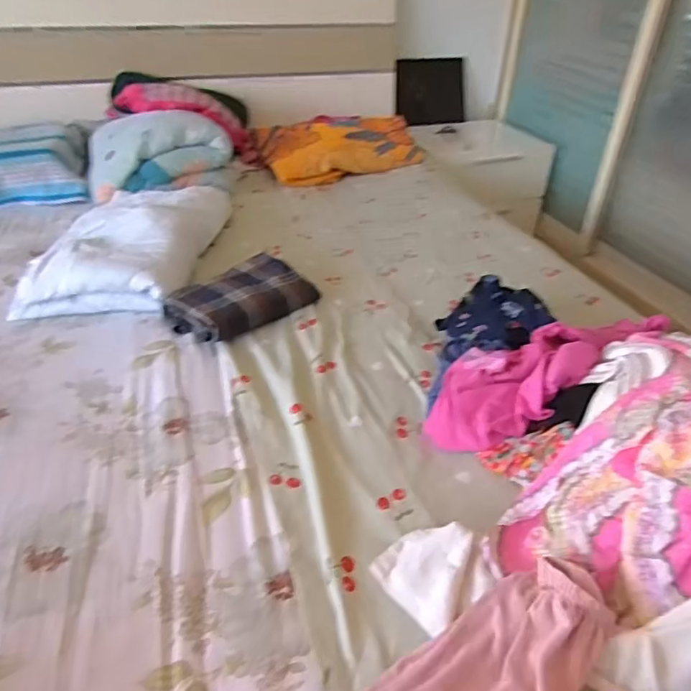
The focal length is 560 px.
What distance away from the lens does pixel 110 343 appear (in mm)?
1023

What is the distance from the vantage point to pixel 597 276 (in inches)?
84.77

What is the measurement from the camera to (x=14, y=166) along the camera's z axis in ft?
5.012

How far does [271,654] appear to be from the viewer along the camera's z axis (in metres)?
0.578

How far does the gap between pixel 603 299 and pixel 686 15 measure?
1.122 m

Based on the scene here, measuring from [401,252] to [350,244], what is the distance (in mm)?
132

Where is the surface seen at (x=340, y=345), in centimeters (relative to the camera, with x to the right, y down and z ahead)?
(-1.0, -0.1, 102.2)

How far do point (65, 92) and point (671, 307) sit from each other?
2382 mm

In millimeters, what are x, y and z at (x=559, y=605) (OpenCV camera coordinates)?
(214, 260, 563)

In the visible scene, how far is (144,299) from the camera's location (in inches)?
42.40

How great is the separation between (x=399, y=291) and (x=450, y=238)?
31.8 cm

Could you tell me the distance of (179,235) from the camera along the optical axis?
1165 mm

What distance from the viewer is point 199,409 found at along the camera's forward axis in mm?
874

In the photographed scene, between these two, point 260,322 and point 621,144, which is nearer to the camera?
point 260,322

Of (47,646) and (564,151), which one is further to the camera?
(564,151)

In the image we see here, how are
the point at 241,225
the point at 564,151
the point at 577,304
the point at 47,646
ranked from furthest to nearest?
1. the point at 564,151
2. the point at 241,225
3. the point at 577,304
4. the point at 47,646

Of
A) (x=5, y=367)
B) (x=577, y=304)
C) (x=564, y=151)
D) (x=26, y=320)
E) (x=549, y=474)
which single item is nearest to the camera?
(x=549, y=474)

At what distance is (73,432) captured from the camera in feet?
2.754

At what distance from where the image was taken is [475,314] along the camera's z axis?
1020mm

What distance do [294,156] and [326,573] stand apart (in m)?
1.332

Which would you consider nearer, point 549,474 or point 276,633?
point 276,633

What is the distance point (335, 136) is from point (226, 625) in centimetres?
152.7

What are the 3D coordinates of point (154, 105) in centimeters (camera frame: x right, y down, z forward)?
(-57.0, -71.5, 168.4)
